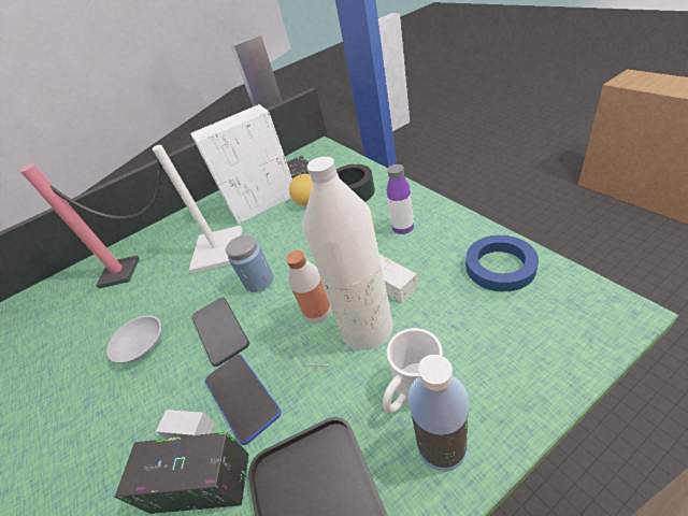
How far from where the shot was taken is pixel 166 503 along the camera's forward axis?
46.4cm

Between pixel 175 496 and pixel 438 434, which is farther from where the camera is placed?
pixel 175 496

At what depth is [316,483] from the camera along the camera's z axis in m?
0.476

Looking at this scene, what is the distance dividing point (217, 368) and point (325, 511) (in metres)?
0.290

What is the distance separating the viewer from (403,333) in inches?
20.06

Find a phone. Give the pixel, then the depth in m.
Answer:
(219, 331), 0.684 m

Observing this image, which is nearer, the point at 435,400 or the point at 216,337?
the point at 435,400

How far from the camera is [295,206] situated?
3.075 ft

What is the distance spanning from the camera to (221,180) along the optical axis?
33.65 inches

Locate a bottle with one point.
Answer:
(439, 414)

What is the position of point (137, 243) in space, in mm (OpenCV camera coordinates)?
(-527, -37, 968)

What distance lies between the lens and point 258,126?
832 mm

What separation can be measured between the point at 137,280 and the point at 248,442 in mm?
512

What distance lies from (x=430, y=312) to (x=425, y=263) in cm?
11.3

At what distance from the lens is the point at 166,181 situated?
38.79 inches

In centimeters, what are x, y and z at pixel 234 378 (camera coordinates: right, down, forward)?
(-17.4, 19.3, 60.5)

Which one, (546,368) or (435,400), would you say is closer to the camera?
(435,400)

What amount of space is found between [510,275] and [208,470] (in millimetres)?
512

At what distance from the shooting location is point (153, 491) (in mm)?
437
